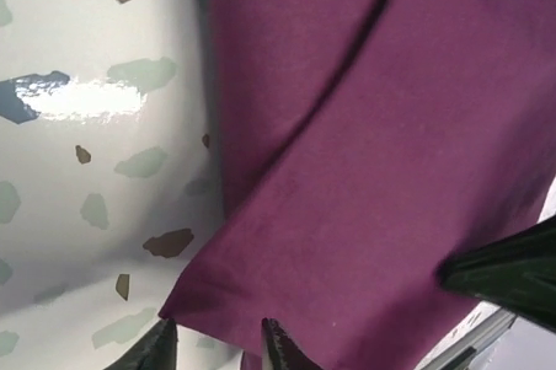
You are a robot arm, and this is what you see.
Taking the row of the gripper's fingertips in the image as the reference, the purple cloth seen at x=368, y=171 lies above it.
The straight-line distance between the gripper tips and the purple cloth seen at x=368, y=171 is 7 centimeters.
